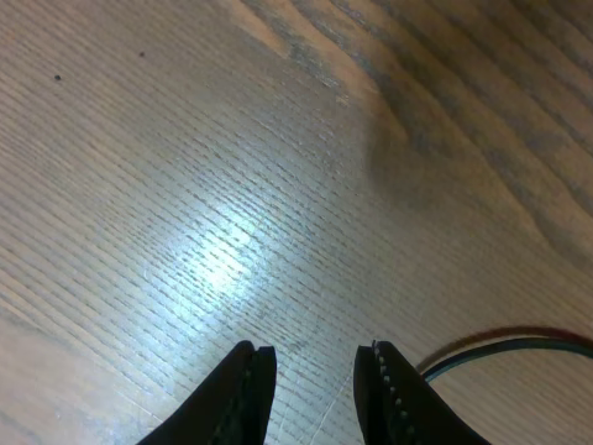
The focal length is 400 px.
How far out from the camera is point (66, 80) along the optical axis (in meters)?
0.178

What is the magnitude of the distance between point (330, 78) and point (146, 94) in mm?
79

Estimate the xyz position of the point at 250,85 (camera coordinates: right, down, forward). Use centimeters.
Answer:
(-1.9, -5.7, 16.9)

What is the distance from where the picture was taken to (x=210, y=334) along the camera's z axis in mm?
203

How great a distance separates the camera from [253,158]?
6.96 inches

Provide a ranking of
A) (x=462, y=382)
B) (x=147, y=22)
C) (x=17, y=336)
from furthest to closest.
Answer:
(x=17, y=336) > (x=462, y=382) > (x=147, y=22)

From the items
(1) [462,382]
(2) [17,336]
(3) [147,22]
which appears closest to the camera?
(3) [147,22]

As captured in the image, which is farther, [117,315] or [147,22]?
[117,315]

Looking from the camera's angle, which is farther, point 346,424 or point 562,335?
point 346,424

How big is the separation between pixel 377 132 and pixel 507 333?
11.2cm

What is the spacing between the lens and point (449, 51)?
6.13 inches

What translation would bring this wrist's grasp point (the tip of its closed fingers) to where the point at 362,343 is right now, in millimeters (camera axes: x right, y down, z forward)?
(29, 25, 99)

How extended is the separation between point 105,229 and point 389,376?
6.44 inches

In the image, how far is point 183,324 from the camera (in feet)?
0.666

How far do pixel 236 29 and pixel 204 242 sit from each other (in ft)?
0.308

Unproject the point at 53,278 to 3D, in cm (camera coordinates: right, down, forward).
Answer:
(-12.1, 2.8, 20.5)

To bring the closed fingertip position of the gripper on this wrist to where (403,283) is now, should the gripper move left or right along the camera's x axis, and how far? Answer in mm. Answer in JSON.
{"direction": "right", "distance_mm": 46}

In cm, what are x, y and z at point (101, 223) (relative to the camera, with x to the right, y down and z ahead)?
(-9.2, 0.0, 19.4)

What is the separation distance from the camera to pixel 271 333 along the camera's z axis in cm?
19.9

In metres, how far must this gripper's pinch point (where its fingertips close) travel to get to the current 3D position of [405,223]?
0.098

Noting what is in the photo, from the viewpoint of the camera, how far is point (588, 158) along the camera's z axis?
0.523 ft

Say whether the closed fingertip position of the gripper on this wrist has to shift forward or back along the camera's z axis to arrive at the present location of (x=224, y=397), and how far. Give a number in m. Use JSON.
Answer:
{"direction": "back", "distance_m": 0.029}

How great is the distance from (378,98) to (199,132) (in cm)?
7.8

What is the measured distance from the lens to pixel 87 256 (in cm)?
19.9

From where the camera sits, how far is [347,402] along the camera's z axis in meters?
0.204

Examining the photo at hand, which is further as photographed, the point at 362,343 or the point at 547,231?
the point at 362,343

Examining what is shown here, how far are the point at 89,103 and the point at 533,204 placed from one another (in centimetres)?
19.8
